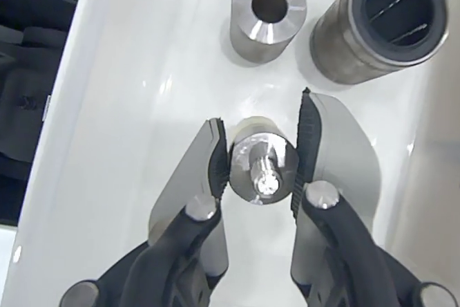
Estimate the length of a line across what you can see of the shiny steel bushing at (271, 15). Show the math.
True size ≈ 3.7 cm
Endpoints: (231, 13), (305, 18)
Size in pixels = √((305 - 231)² + (18 - 13)²) = 74 px
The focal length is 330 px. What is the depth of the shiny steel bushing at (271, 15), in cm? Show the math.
Depth = focal length × true size / size in pixels = 330 × 3.7 / 74 = 16.5 cm
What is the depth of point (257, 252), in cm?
21.4
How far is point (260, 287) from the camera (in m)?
0.21
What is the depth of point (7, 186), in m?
0.49
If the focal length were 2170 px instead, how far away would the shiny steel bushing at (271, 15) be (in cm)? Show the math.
Depth = focal length × true size / size in pixels = 2170 × 3.7 / 74 = 108.5 cm
